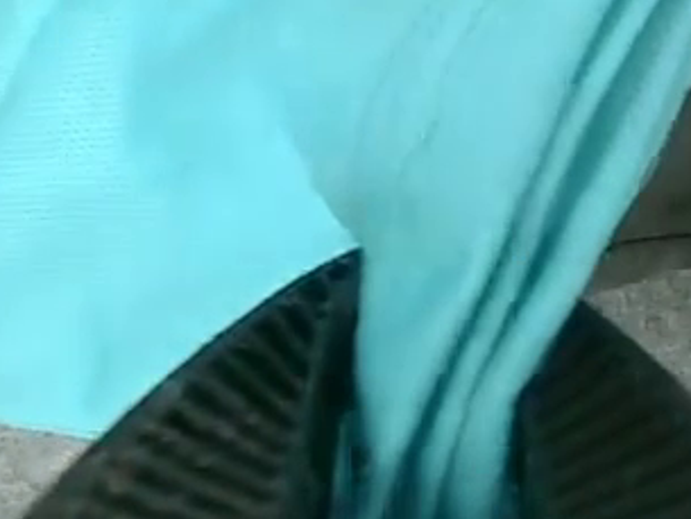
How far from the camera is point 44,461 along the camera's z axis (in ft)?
0.888

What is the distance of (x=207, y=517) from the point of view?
92 mm

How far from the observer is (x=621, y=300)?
0.805 ft

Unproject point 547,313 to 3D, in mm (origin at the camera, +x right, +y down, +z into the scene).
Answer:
(22, 6, 113)

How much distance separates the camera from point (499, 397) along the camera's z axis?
0.111 meters

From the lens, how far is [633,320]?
0.808ft

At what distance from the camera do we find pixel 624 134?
11.0cm

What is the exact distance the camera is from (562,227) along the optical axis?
11.3 cm

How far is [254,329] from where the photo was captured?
116mm

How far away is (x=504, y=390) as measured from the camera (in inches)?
4.38
